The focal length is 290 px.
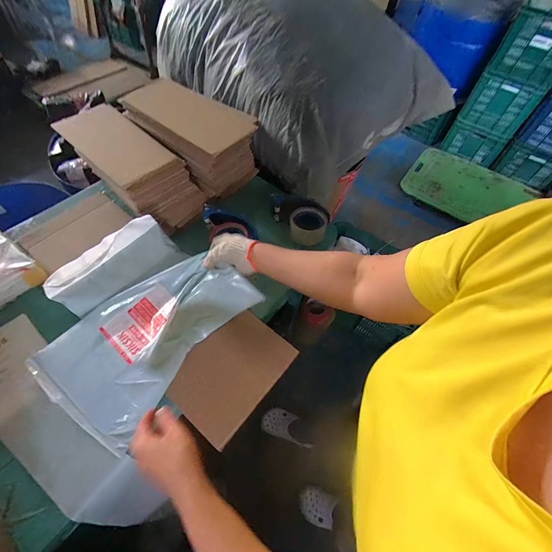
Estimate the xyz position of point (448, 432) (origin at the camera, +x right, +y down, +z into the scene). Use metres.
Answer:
(0.122, 0.111, 0.205)

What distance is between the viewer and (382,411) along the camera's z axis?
26.2 centimetres

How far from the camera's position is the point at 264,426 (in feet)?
3.310

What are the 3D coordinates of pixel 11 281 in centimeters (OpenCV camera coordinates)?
(-50.3, 1.0, 55.0)

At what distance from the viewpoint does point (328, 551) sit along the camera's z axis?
0.805m

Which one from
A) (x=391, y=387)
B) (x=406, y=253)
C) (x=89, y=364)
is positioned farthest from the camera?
(x=89, y=364)

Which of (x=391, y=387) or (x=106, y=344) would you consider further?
(x=106, y=344)

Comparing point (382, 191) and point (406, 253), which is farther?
point (382, 191)

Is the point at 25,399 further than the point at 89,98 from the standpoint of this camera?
No

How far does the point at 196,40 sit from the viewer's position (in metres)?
0.725

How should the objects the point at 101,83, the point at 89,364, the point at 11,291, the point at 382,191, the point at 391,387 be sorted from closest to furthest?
1. the point at 391,387
2. the point at 89,364
3. the point at 11,291
4. the point at 382,191
5. the point at 101,83

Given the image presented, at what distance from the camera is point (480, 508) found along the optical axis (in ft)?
0.552

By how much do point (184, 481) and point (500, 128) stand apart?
7.196 feet

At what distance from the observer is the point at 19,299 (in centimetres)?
56.9

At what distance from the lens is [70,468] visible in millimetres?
436

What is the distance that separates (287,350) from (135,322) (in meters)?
0.281

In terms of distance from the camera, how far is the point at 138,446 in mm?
326

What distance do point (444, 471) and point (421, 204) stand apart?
166.3cm

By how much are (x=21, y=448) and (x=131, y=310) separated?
256 millimetres

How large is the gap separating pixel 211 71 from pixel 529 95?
1.700 metres

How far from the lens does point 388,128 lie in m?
0.871

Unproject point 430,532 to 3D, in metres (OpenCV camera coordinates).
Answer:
(0.098, 0.162, 0.183)

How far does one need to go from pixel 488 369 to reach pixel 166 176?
65.4 cm
